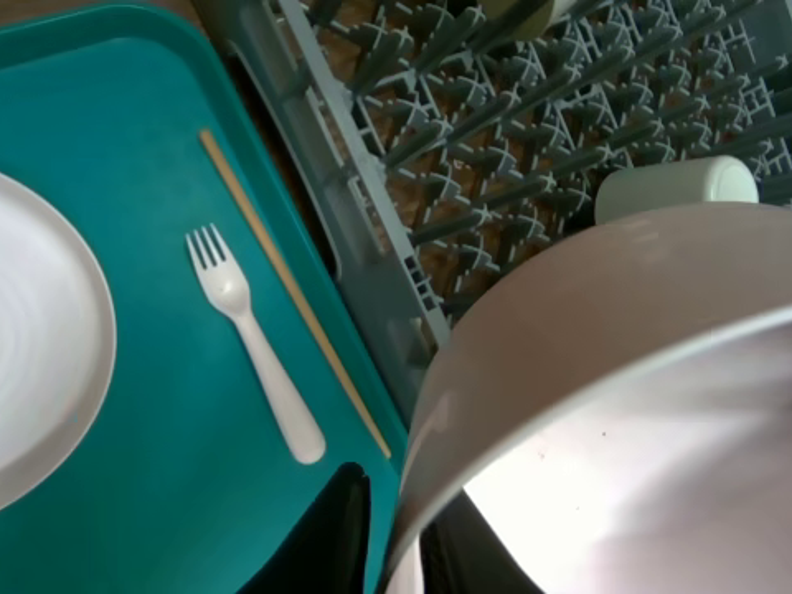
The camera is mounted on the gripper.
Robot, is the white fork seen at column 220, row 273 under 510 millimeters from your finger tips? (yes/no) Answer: yes
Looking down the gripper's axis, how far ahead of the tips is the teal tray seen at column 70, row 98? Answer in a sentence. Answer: The teal tray is 248 millimeters ahead.
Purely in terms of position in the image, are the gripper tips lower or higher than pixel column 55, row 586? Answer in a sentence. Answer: In the image, the gripper tips appear higher than pixel column 55, row 586.
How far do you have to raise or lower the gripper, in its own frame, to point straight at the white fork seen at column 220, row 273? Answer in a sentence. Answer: It's 55 millimeters down.
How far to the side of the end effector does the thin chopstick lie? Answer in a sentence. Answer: My estimate is 111 millimeters to the left.
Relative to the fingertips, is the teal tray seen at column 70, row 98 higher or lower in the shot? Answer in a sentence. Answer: The teal tray seen at column 70, row 98 is higher in the shot.
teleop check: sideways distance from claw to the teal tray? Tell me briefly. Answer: For the teal tray: 184 millimeters to the left.
